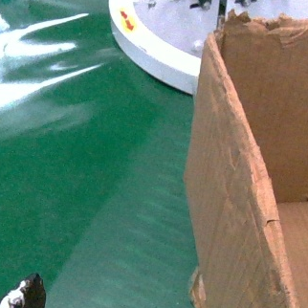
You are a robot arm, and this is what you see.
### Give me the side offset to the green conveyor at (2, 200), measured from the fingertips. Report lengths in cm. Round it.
19 centimetres to the left.

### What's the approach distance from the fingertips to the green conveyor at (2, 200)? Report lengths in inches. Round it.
I'd say 11 inches.

